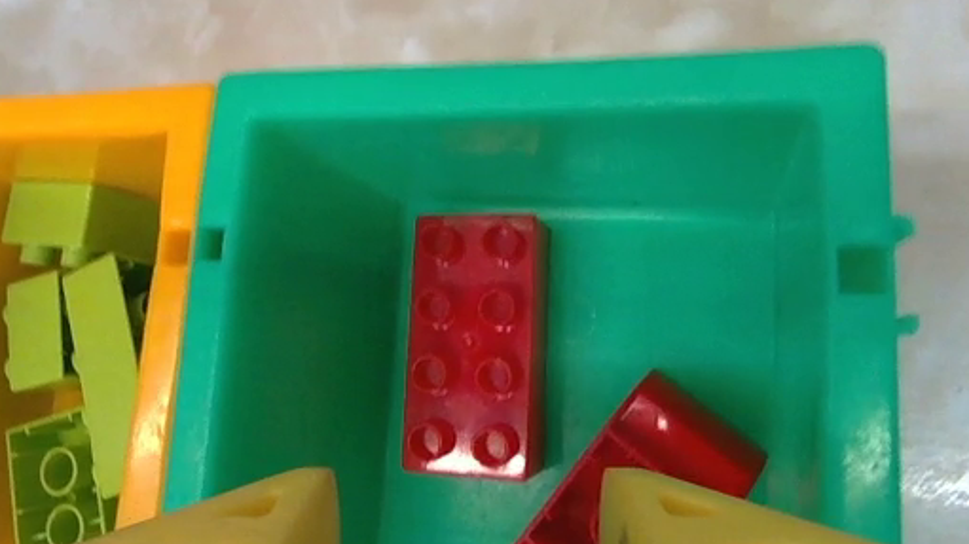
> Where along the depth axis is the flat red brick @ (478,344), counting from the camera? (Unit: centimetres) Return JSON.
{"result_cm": 18}
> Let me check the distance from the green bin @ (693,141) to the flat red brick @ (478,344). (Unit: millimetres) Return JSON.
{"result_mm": 75}
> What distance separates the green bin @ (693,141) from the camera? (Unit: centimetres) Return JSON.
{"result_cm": 13}
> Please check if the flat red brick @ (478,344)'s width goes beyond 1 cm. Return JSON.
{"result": true}
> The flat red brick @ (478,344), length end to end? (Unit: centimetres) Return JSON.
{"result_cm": 6}
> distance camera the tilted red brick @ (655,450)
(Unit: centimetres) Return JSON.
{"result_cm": 16}
